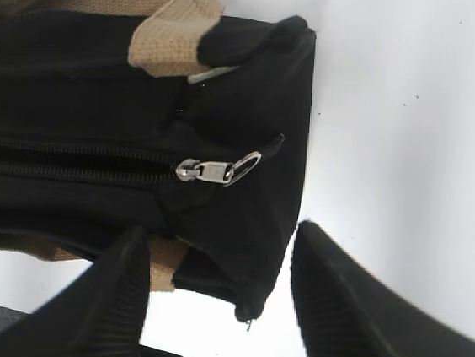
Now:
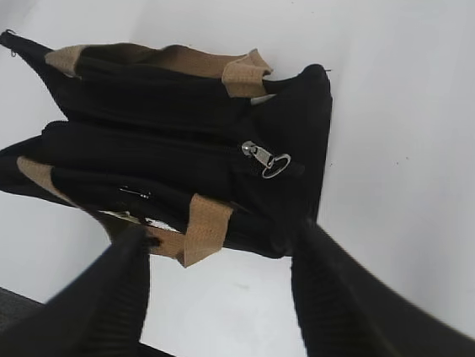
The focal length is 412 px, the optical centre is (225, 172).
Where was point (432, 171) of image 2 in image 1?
[448, 116]
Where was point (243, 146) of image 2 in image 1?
[179, 170]
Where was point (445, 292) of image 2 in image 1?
[458, 260]
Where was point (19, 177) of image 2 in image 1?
out of view
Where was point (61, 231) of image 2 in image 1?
out of view
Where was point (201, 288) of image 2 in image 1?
hidden
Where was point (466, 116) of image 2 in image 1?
out of view
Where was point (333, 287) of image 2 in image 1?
on the gripper
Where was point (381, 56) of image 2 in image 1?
out of view
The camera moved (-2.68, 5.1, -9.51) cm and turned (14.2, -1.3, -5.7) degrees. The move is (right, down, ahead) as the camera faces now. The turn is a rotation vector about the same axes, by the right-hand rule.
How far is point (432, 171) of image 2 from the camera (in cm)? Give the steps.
In image 1: (448, 116)
Lens distortion: small
With the camera's turn undone = (448, 116) rotated by (-14.2, 1.3, 5.7) degrees = (461, 242)
Parallax in y = 242 − 171 = 71 px
Pixels from centre = 242 − 172 = 70 px
Depth = (focal length × move down − pixels from centre × move ahead) ÷ parallax = (412 × 5.1 − 70 × (-9.51)) ÷ 71 = (2101.2 − (-665.7)) ÷ 71 = 2766.9 ÷ 71 = 39.0 cm
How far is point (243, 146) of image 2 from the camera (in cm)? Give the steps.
In image 1: (179, 170)
Lens distortion: small
With the camera's turn undone = (179, 170) rotated by (-14.2, 1.3, 5.7) degrees = (183, 270)
Parallax in y = 270 − 146 = 124 px
Pixels from centre = 270 − 172 = 98 px
Depth = (focal length × move down − pixels from centre × move ahead) ÷ parallax = (412 × 5.1 − 98 × (-9.51)) ÷ 124 = (2101.2 − (-931.98)) ÷ 124 = 3033.18 ÷ 124 = 24.5 cm
